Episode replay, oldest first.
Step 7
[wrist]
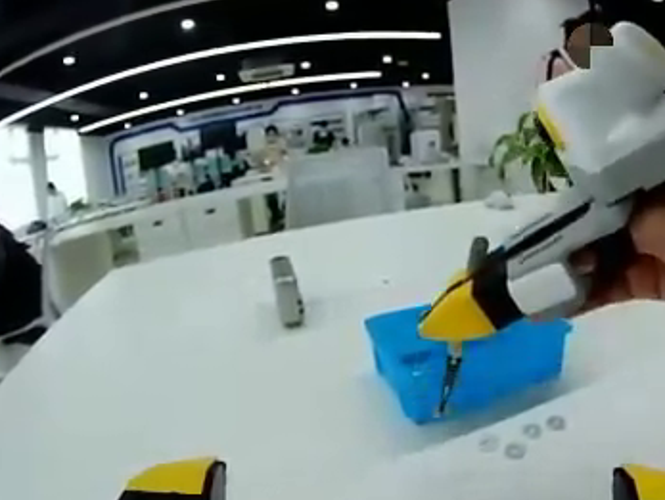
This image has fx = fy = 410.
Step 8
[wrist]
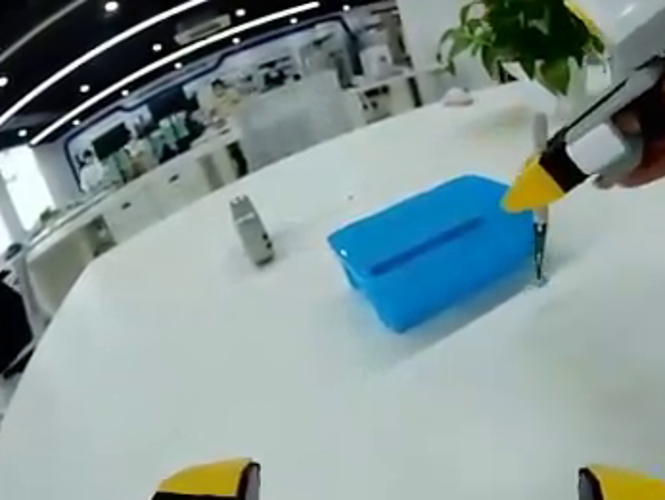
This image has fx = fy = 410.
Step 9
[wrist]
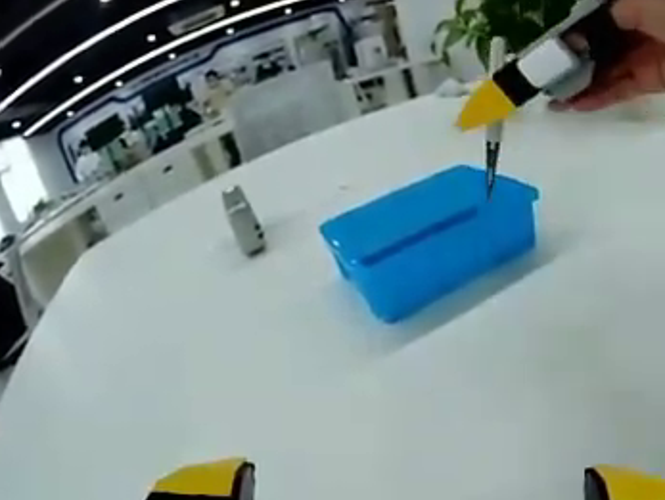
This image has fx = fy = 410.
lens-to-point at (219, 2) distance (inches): 159.6
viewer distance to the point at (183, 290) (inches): 20.3
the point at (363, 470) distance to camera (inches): 8.2
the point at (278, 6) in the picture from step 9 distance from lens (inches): 163.6
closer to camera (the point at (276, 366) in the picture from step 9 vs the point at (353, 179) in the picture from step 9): point at (276, 366) in the picture from step 9
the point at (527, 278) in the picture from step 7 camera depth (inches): 6.9
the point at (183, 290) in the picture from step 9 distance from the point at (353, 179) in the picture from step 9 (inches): 12.5
